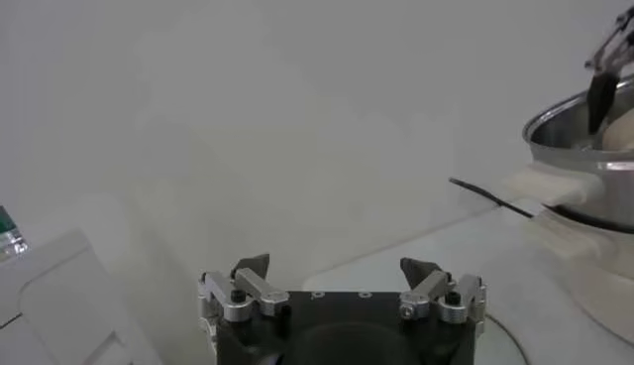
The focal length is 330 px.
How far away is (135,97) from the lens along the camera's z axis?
0.600m

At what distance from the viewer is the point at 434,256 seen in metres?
0.614

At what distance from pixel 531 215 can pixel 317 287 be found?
1.369 ft

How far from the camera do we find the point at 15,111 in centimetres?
60.1

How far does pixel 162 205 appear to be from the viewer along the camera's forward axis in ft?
2.170

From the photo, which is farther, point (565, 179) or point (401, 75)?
point (401, 75)

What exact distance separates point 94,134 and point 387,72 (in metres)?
0.568

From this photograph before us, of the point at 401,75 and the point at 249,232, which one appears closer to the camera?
the point at 401,75

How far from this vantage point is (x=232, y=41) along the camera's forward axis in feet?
1.898

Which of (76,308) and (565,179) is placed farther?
(76,308)

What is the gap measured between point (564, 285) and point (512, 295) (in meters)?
0.065

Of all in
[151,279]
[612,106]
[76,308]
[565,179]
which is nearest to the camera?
[565,179]

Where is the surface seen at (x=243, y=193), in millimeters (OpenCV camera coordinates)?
(-153, 20, 659)

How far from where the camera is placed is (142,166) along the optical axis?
2.089 feet

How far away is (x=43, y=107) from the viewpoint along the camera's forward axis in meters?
0.600

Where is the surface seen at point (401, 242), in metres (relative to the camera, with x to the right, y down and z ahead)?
(0.178, 0.126, 0.700)

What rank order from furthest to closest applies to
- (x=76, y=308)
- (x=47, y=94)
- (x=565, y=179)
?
(x=47, y=94), (x=76, y=308), (x=565, y=179)

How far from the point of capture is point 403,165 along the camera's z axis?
2.145 ft

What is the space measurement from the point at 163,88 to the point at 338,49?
328 mm

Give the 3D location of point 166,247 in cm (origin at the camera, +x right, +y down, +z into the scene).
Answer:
(-32.2, 13.4, 68.8)

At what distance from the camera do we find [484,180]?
0.670 metres

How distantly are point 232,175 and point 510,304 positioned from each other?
0.515m

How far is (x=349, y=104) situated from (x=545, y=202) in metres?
0.389
